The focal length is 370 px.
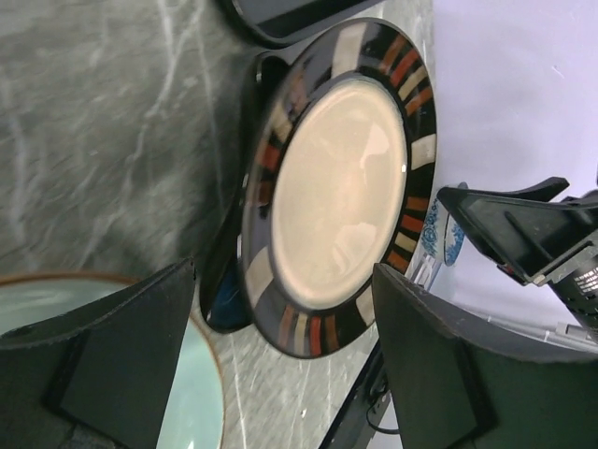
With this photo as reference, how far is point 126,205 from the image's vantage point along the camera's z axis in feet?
0.595

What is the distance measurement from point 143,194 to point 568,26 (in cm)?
52.6

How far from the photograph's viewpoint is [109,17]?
161 mm

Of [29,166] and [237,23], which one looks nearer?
[29,166]

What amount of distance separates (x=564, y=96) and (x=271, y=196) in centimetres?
49.5

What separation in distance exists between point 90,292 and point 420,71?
0.251 meters

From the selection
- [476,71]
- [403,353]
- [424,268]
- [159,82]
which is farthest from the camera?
[424,268]

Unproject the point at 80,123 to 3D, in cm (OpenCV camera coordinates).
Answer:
(-9.5, -4.5, 15.8)

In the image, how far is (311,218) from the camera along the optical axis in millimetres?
236

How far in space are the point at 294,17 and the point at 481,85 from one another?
15.69 inches

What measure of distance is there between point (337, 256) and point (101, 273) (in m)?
0.156

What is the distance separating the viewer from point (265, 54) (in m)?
0.186

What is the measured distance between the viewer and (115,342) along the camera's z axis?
86mm

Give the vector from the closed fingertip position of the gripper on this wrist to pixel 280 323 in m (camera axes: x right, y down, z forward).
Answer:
(-0.004, 0.040, 0.070)

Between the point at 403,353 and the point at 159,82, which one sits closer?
the point at 403,353

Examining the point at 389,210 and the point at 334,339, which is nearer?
the point at 334,339

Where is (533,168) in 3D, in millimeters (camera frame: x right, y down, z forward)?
(365, -90, 562)

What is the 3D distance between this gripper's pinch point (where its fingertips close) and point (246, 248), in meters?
0.034

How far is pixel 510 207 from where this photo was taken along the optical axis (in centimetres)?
28.4

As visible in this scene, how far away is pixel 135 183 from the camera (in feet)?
0.602

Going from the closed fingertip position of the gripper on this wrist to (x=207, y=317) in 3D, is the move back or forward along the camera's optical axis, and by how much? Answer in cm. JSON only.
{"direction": "forward", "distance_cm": 3.8}

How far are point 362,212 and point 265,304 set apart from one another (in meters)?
0.116

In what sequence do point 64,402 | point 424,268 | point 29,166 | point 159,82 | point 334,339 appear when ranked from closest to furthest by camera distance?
point 64,402, point 29,166, point 159,82, point 334,339, point 424,268

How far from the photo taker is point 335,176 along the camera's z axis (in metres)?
0.245

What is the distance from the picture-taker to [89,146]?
163 mm

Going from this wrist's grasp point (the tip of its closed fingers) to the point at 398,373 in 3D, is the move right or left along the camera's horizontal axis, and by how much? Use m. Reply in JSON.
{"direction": "right", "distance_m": 0.037}

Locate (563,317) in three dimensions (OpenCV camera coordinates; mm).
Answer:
(524, 178, 711)
